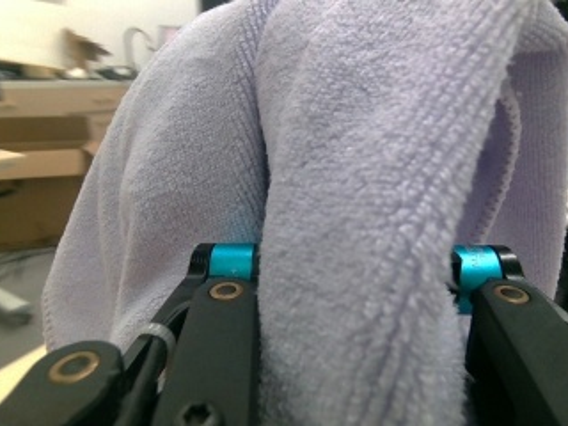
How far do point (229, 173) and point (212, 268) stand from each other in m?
0.027

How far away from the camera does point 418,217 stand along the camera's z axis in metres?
0.060

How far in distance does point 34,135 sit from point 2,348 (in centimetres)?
125.7

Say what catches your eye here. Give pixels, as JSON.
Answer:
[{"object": "towel", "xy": [355, 196]}]

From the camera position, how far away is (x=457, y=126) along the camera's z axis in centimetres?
6.3

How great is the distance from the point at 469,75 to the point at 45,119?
2.536m

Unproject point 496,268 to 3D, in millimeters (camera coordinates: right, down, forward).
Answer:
(46, 12, 81)

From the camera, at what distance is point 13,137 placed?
212.2 centimetres

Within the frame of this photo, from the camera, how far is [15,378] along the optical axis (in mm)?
399

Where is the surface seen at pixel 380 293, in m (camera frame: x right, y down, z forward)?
(0.015, 0.013, 0.059)

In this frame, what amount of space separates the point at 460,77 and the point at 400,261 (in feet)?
0.111

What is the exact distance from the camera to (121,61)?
3.223m

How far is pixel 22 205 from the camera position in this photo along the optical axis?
6.587ft

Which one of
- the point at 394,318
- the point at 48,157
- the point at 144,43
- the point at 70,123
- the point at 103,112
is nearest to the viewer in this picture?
the point at 394,318

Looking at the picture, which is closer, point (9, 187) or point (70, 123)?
point (9, 187)

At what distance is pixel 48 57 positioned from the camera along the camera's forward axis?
2763 mm

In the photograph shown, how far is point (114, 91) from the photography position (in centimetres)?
270.6

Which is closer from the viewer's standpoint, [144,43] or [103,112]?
[103,112]
